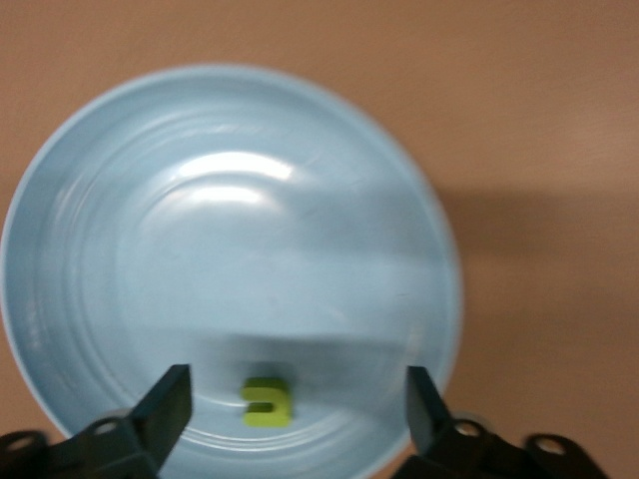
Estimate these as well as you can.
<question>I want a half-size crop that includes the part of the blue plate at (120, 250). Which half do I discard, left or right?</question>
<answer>Right</answer>
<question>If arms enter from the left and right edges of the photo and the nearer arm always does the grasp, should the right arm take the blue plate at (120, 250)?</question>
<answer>No</answer>
